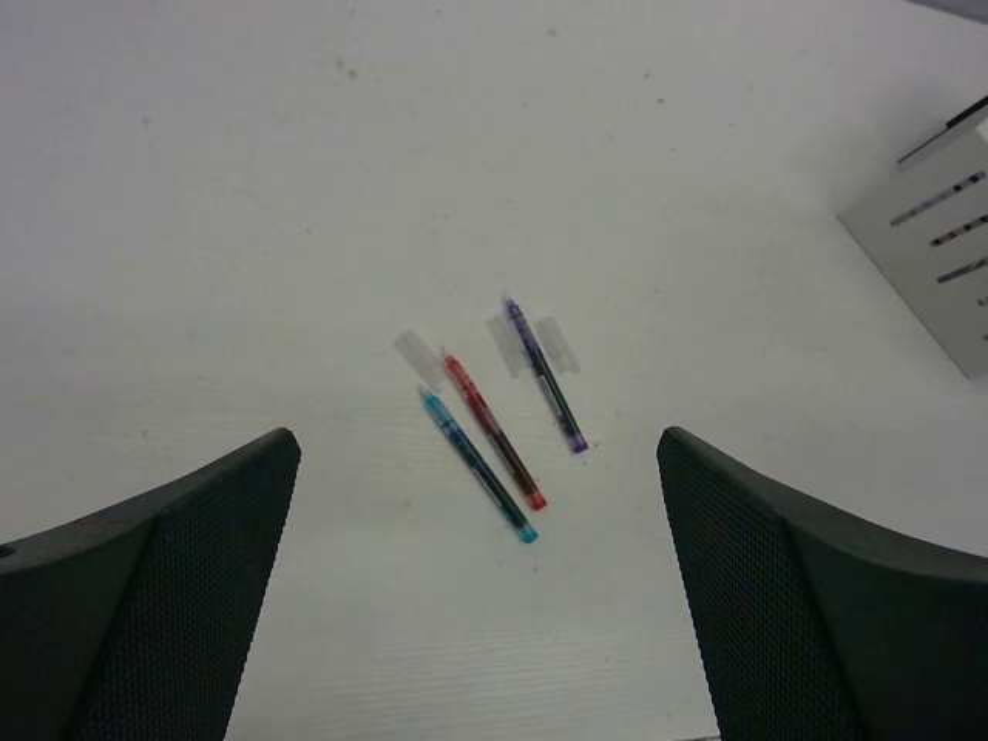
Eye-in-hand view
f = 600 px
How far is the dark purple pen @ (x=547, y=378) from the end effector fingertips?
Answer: It measures 266 millimetres.
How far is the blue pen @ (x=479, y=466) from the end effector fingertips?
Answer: It measures 235 millimetres.
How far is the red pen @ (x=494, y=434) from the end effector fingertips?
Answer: It measures 242 millimetres.
